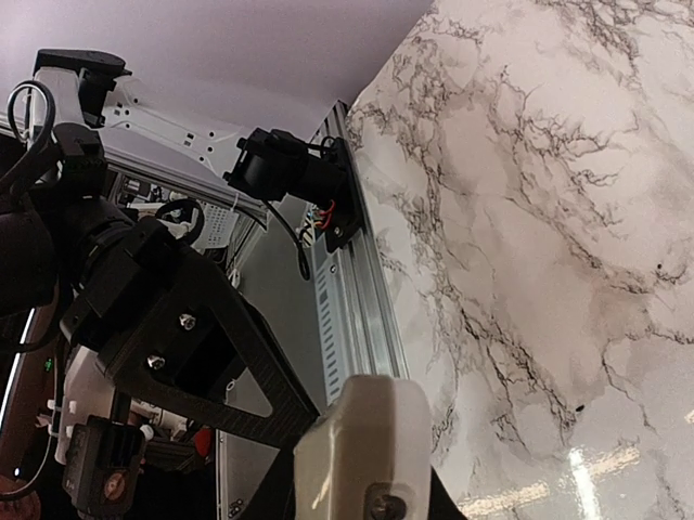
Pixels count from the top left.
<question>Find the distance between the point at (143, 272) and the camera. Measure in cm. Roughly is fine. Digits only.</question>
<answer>13</answer>
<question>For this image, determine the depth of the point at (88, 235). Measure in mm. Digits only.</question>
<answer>172</answer>
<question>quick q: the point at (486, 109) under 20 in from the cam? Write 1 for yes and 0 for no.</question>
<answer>1</answer>
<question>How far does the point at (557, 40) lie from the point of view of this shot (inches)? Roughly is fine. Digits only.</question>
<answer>10</answer>
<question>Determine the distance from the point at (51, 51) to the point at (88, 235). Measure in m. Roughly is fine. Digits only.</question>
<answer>0.33</answer>
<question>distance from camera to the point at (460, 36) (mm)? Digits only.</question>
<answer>371</answer>
